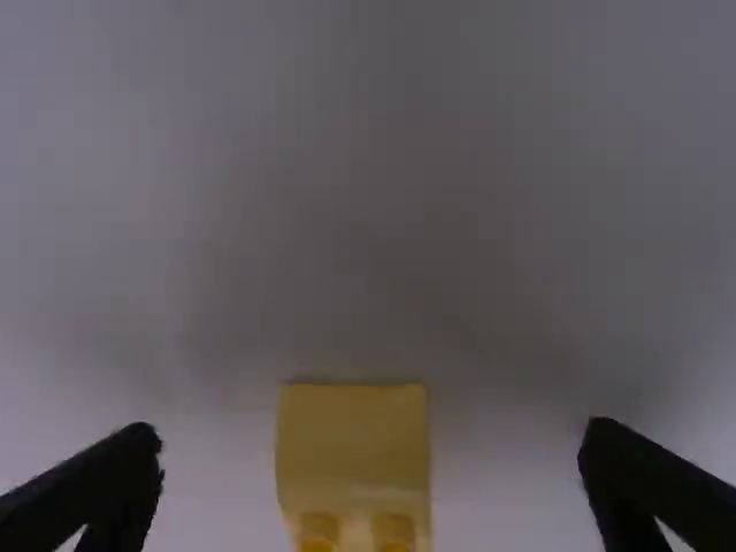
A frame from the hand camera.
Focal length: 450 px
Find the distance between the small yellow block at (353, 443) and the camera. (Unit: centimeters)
Looks like 9.4cm.
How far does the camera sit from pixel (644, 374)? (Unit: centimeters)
9.7cm or so.
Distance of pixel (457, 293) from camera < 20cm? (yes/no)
Yes
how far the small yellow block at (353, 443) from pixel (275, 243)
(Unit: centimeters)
Roughly 4.4cm.
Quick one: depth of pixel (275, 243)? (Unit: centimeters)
The depth is 8.6cm.
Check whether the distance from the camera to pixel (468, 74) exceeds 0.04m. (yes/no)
Yes
